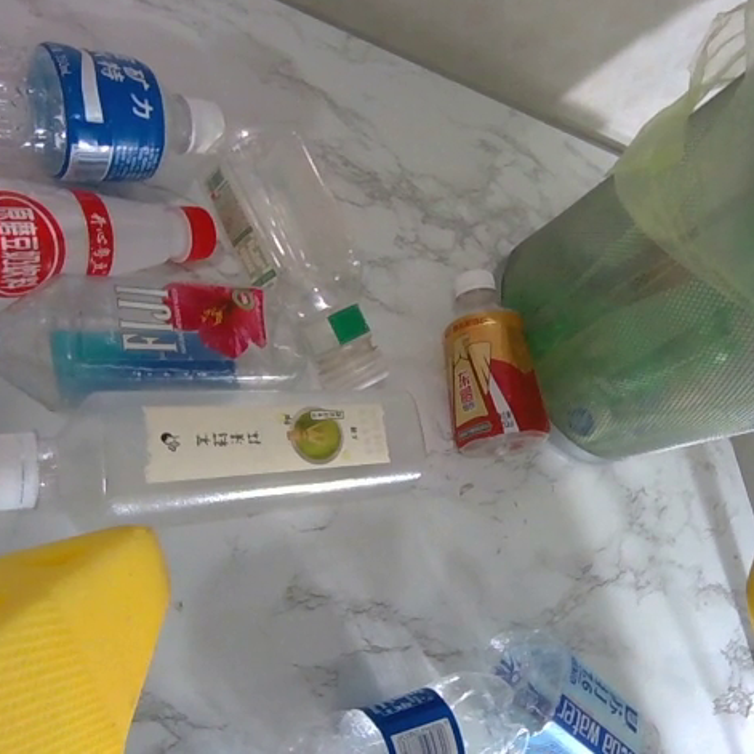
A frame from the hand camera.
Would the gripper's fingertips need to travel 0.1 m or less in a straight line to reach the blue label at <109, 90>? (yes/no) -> No
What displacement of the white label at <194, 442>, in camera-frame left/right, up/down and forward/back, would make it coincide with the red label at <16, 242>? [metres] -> Left by 0.071 m, up by 0.086 m and back by 0.012 m
